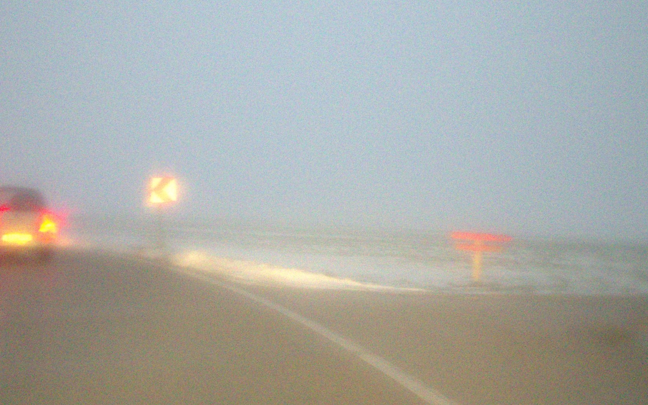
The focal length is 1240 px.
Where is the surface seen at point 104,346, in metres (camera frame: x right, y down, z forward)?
(-2.14, 1.39, 12.09)

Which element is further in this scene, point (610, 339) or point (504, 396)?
point (610, 339)

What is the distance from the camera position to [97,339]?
12.4m

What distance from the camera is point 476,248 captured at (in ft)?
72.4

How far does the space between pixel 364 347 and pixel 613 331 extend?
2.88m

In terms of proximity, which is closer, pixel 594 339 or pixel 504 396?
pixel 504 396

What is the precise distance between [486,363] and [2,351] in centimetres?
456

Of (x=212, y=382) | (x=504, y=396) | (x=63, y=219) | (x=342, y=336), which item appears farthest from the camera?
(x=63, y=219)

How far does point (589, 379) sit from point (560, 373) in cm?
35

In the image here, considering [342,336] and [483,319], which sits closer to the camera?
[342,336]

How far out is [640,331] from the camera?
43.3 ft

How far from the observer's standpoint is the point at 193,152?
2505 centimetres

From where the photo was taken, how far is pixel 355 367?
10550 millimetres

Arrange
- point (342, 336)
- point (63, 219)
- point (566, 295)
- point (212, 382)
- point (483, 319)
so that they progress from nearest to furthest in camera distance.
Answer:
point (212, 382), point (342, 336), point (483, 319), point (566, 295), point (63, 219)

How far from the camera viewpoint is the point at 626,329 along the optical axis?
43.2ft

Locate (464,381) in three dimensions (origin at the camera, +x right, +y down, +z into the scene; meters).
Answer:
(1.10, 1.40, 9.75)

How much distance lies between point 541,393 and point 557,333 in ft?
11.8

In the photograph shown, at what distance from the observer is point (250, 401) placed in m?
9.02

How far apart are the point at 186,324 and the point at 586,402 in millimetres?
5895

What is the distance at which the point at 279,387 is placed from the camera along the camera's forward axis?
9.54 m

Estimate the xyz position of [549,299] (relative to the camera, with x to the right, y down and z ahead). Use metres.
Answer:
(3.46, 1.47, 19.03)

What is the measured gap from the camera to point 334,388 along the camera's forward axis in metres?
9.68

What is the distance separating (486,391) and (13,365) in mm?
4151
